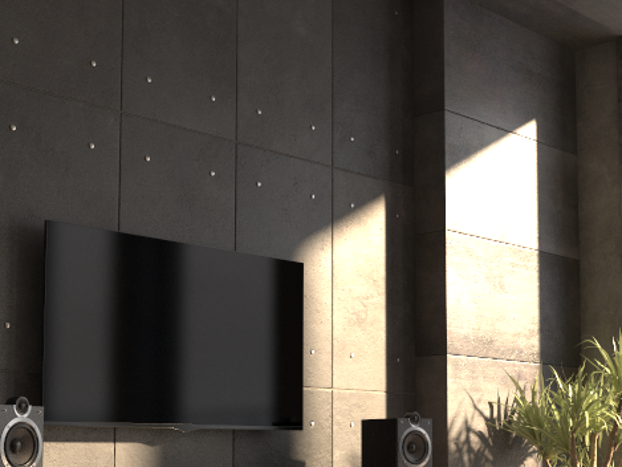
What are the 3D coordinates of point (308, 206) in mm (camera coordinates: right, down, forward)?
(-9, -118, 5265)

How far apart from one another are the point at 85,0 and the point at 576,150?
3.12 meters

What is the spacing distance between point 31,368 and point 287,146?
5.32 ft

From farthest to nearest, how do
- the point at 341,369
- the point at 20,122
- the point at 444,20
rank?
1. the point at 444,20
2. the point at 341,369
3. the point at 20,122

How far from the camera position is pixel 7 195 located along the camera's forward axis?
419 cm

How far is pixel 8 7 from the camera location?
4312mm

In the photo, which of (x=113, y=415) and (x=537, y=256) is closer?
(x=113, y=415)

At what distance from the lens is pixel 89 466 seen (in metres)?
4.27

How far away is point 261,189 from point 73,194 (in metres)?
0.95

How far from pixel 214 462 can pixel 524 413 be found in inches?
72.9

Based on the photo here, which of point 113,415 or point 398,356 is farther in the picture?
point 398,356

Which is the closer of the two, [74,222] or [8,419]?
[8,419]

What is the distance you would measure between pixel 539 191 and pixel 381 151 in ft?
3.52

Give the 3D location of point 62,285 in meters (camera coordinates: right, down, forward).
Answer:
(-0.87, 0.19, 4.20)

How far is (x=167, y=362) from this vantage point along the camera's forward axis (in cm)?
448

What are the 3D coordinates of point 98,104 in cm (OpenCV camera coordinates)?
(-80, -48, 453)

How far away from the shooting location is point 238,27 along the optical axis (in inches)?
201

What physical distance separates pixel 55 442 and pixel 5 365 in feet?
1.09

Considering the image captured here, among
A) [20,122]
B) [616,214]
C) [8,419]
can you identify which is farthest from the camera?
[616,214]

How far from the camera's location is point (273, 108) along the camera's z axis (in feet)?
17.0

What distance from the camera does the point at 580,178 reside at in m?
6.54

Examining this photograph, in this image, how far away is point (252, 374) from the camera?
15.7ft

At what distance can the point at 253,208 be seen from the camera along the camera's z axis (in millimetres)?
5024
